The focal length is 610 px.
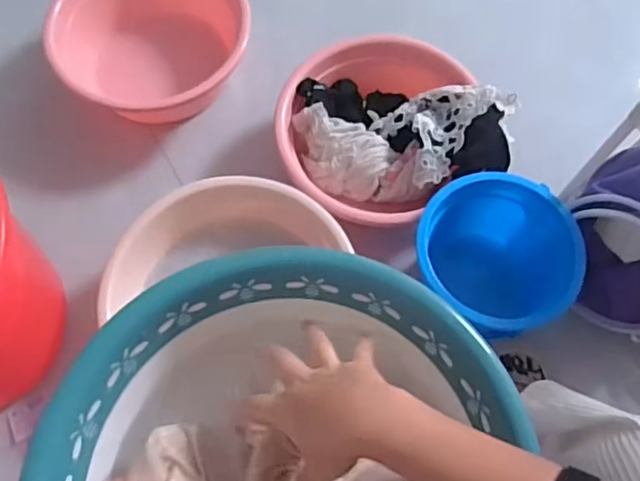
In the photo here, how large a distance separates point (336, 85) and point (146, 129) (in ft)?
1.00

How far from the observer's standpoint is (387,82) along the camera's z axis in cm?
94.1

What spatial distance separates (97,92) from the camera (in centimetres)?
100.0

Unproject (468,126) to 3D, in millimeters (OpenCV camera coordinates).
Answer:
(204, -157, 839)

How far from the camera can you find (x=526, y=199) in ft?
2.65

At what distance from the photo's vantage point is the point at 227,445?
0.49 meters

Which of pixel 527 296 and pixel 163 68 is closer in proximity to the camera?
pixel 527 296

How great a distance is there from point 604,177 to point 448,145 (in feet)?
0.71

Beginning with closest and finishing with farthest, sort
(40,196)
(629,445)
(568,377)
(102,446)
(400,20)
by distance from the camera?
(629,445)
(102,446)
(568,377)
(40,196)
(400,20)

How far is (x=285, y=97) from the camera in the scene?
0.88 m

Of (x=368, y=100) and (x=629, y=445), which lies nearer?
(x=629, y=445)

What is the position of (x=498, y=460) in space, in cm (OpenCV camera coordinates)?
(10.0, 12.3, 34.0)

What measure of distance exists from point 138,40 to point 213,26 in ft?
0.41

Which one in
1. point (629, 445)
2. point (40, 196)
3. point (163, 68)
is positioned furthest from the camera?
point (163, 68)

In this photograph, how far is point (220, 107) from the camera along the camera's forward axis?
2.02m

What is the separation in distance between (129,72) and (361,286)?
696mm

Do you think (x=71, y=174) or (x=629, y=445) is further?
(x=71, y=174)

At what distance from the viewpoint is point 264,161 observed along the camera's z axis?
1051 millimetres

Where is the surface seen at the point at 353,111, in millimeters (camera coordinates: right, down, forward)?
(50, -193, 912)

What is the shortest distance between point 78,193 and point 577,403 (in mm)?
776

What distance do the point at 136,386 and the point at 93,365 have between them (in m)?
0.07

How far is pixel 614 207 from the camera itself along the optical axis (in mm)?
783

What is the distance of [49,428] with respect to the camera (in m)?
0.44
